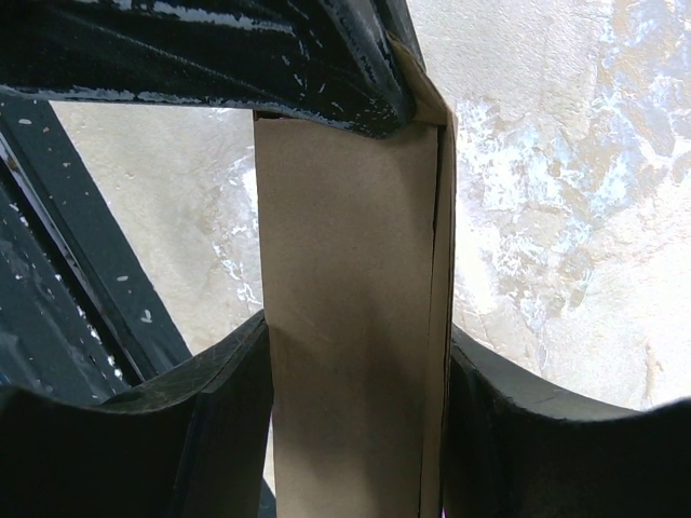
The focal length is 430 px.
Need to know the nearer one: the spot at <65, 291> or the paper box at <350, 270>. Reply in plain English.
Of the spot at <65, 291> and the paper box at <350, 270>, the shallower in depth is the paper box at <350, 270>.

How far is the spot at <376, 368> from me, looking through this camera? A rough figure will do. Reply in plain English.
The scene depth at the spot at <376, 368> is 117 millimeters.

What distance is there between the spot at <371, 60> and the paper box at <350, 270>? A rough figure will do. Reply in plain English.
The estimated distance from the paper box at <350, 270> to the spot at <371, 60> is 53 millimeters.

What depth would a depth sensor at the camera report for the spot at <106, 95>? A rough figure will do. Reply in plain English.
The z-distance from the camera to the spot at <106, 95> is 74 millimeters.

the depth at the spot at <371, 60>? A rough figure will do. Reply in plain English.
The scene depth at the spot at <371, 60> is 74 millimeters.

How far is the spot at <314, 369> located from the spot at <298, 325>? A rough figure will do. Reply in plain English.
The distance of the spot at <314, 369> from the spot at <298, 325> is about 14 millimeters.

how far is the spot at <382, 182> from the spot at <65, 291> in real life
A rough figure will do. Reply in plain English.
The actual distance between the spot at <65, 291> and the spot at <382, 182> is close to 202 millimeters.

